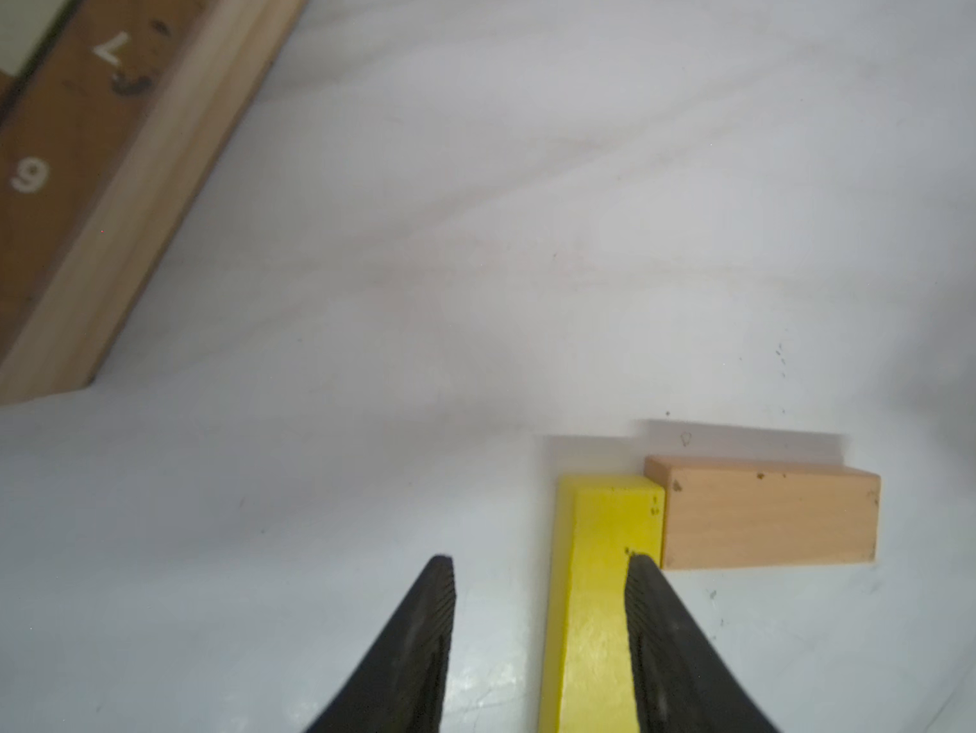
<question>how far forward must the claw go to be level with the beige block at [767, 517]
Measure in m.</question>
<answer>0.04 m</answer>
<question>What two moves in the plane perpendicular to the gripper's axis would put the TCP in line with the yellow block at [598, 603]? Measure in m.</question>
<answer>right: 0.02 m, down: 0.03 m</answer>
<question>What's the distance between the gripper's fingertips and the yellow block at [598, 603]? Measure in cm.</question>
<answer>3 cm</answer>
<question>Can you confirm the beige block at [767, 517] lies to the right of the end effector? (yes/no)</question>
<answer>yes</answer>
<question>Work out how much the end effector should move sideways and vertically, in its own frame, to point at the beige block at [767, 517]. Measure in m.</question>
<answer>right: 0.07 m, down: 0.02 m</answer>
